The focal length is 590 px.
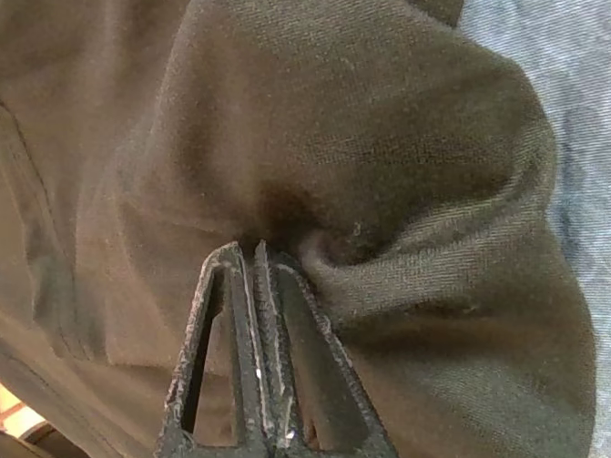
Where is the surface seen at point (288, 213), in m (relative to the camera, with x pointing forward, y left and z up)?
(0.117, 0.004, 0.003)

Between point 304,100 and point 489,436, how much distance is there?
0.07m

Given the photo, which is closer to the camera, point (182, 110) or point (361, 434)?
point (361, 434)

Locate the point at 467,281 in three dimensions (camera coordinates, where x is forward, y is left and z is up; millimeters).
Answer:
(105, -27, -9)

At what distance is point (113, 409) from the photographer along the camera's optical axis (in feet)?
0.69

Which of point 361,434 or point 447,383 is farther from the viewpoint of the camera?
point 447,383

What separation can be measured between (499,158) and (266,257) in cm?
4.4

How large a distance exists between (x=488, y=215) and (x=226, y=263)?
47mm

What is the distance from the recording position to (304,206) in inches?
4.49

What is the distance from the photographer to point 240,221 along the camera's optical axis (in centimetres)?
12.2

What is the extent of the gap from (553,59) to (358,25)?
0.05 meters

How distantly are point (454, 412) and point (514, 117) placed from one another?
0.173ft

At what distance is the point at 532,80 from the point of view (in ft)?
0.42

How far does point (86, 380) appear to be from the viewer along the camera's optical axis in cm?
20.6

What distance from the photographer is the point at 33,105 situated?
16.0 cm

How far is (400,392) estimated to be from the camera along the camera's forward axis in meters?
0.11

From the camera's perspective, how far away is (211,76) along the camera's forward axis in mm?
108

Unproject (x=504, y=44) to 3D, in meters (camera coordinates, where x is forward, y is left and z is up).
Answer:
(0.128, -0.039, 0.037)

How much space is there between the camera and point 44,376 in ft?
0.76

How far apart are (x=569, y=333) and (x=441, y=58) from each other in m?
0.05
